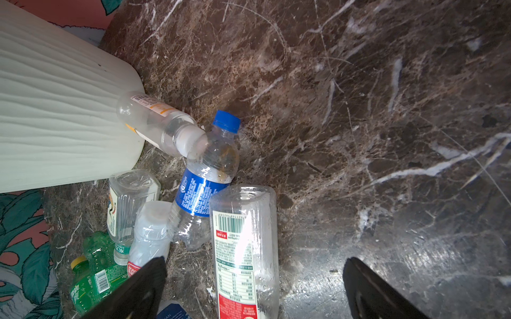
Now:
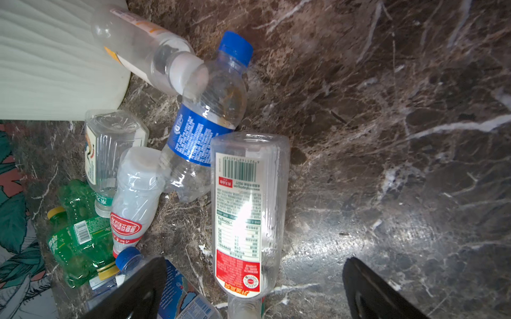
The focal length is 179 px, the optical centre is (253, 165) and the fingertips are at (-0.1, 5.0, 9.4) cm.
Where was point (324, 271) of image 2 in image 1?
[322, 309]
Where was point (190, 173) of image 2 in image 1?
[194, 224]
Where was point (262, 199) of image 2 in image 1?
[251, 247]
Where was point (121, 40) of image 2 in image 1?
[139, 119]
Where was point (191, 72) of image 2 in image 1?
[193, 140]
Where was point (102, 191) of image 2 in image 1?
[120, 242]
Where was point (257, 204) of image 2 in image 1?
[248, 252]
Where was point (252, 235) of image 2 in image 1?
[246, 279]
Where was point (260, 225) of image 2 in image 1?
[252, 270]
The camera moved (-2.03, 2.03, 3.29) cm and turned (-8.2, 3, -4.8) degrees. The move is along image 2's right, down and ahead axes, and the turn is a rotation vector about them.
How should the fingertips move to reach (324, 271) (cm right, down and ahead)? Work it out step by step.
Same point in image 1: (322, 309)
Lens distortion: small
Corrected for the turn = (322, 309) rotated by (8.2, -3, 4.8) degrees = (296, 273)
Shift in x = 296 - 324 = -28 px
Pixels from centre = 296 - 253 = 43 px
Depth = (focal length × move right - pixels from centre × move ahead) / shift = (179 × (-2.03) - 43 × 3.29) / (-28) = (-363.37 - 141.47) / (-28) = -504.84 / (-28) = 18.0 cm
Right of the camera ≈ 7.2 cm
Down from the camera ≈ 10.0 cm
Offset = (right, down, depth) - fingertips = (7.2, 10.0, 18.0) - (-0.1, 5.0, 9.4) = (7.3, 5.0, 8.6) cm
Between the fingers? no
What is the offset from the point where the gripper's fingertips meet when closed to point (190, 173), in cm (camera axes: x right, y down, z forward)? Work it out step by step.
Same point in image 1: (194, 224)
Lens distortion: small, but non-square pixels can throw off triangulation
Estimated depth ≈ 17.3 cm
Right of the camera = (x - centre x) × depth / focal length = (190 - 253) × 17.3 / 179 = -6.1 cm
Down from the camera = (y - centre y) × depth / focal length = (173 - 165) × 17.3 / 179 = 0.8 cm
Offset = (right, down, depth) - fingertips = (-6.1, 0.8, 17.3) - (-0.1, 5.0, 9.4) = (-6.0, -4.2, 7.9) cm
Between the fingers? no
